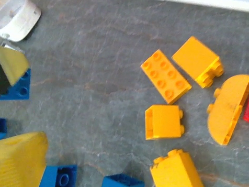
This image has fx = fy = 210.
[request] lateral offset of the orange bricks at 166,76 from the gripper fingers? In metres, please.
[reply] With respect to the gripper tips, the lateral displacement of the orange bricks at 166,76 is 0.019 m to the right.
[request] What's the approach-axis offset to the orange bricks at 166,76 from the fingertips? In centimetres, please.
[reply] The approach depth from the fingertips to the orange bricks at 166,76 is about 14.0 cm.
